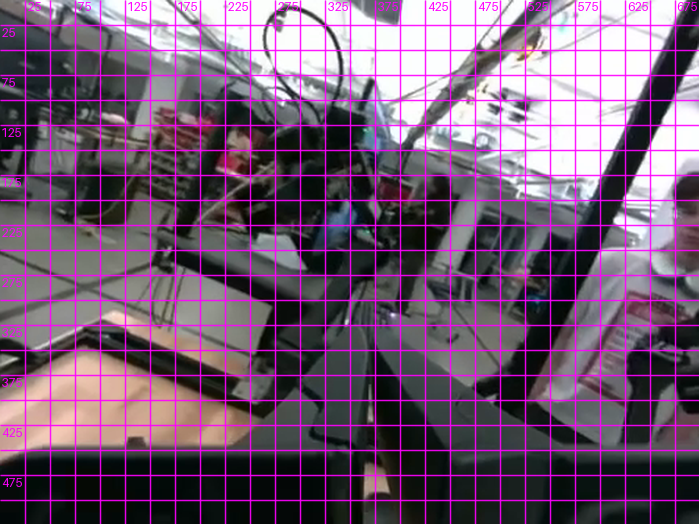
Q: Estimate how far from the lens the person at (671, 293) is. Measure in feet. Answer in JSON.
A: {"estimate_ft": 3.1}
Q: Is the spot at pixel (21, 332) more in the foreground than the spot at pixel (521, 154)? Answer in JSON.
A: {"estimate": true}
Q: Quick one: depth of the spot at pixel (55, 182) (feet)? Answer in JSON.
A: {"estimate_ft": 13.4}
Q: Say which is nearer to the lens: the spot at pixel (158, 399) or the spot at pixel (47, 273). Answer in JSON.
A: {"estimate": "spot at pixel (158, 399)"}
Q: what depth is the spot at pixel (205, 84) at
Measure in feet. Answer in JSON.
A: {"estimate_ft": 14.3}
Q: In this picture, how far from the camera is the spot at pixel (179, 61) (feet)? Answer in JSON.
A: {"estimate_ft": 14.0}
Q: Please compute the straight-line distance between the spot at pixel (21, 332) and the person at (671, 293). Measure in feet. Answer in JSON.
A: {"estimate_ft": 8.3}
